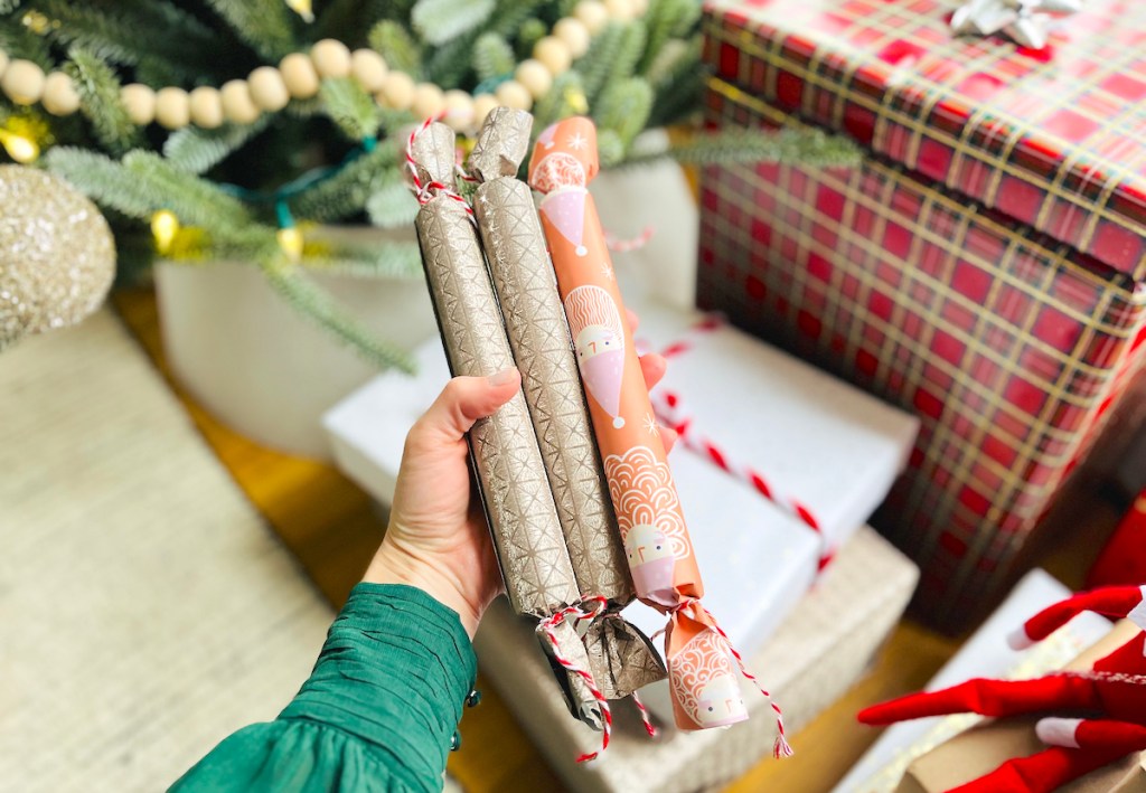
**What would you say the width of the orange santa cracker @ (x=630, y=434) is? (Unit: cm)**
Roughly 3.3 cm.

**How long is the orange santa cracker @ (x=630, y=434) at its longest point? (Unit: cm)**
35.4 cm, roughly.

**which is deeper the orange santa cracker @ (x=630, y=434) or the white planter**
The white planter, it's more distant.

**What is the distance between the camera and the white wrapped gift @ (x=779, y=421)? (Unit: cm)**
Estimated at 92.2 cm.

